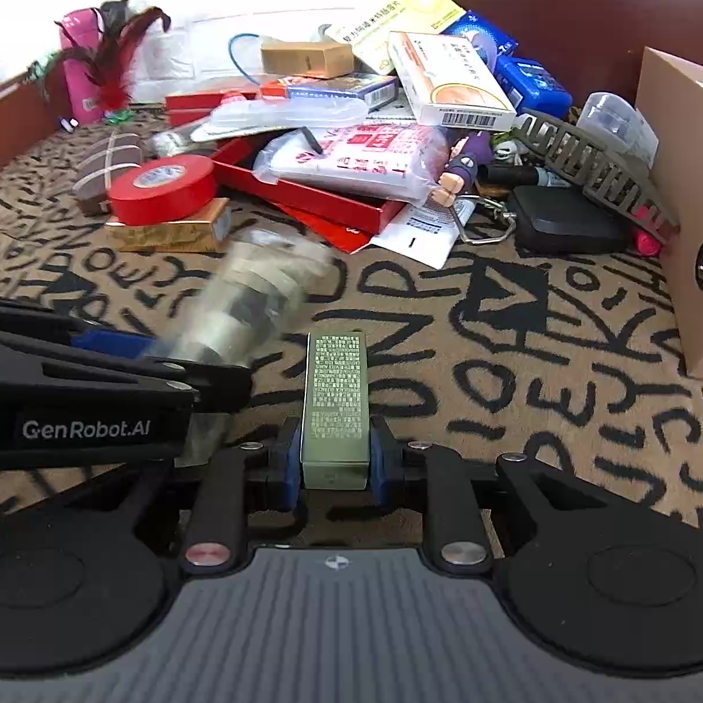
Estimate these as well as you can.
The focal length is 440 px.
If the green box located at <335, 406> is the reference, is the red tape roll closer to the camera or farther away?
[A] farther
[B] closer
A
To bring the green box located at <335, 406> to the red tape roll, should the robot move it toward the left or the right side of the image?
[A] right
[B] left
B
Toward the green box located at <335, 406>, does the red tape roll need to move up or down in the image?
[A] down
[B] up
A
